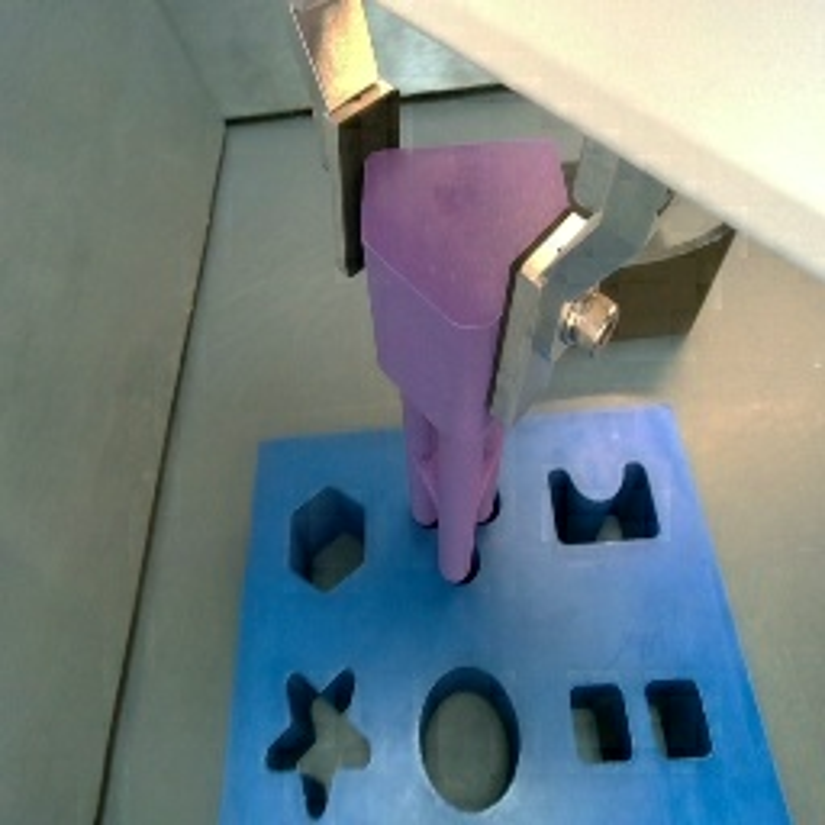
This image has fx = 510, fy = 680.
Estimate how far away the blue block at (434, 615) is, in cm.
23.5
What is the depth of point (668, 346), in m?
0.346
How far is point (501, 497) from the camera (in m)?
0.256
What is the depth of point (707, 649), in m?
0.220
